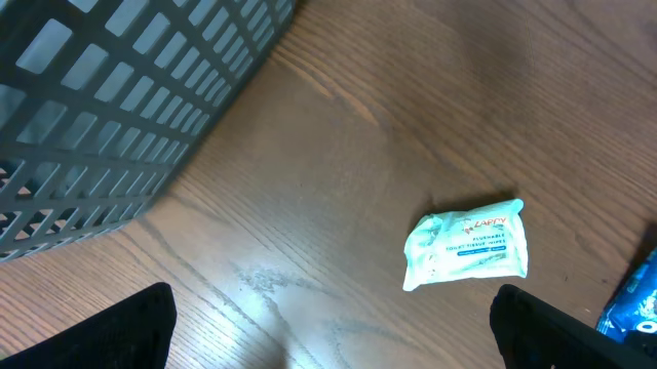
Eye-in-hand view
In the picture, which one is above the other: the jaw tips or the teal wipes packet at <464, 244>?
The teal wipes packet at <464, 244> appears above the jaw tips in the picture.

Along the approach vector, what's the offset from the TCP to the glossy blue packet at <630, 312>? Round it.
The approach-axis offset between the TCP and the glossy blue packet at <630, 312> is 18 cm.

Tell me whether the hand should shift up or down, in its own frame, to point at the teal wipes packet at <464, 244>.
In the end effector's frame, the vertical direction toward the teal wipes packet at <464, 244> is down.

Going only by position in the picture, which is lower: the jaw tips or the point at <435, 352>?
The point at <435, 352> is lower in the picture.

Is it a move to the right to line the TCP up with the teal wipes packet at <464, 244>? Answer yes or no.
Yes.

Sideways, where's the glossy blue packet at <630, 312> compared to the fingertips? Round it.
To line the gripper up with the glossy blue packet at <630, 312>, it needs to move 31 cm right.

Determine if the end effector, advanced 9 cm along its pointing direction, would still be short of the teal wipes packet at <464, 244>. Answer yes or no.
Yes.

